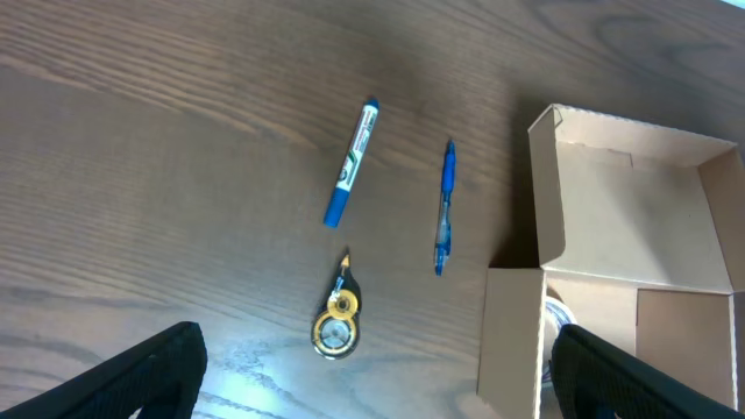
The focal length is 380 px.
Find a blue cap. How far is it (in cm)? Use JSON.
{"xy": [334, 210], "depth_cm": 37.6}
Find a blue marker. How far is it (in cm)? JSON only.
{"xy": [353, 158], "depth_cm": 38.3}
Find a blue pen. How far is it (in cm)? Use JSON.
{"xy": [448, 168], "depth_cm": 40.8}
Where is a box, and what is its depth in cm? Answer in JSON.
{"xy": [640, 182], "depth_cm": 34.6}
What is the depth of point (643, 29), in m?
0.484
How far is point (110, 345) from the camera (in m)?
0.336
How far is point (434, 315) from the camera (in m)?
0.389
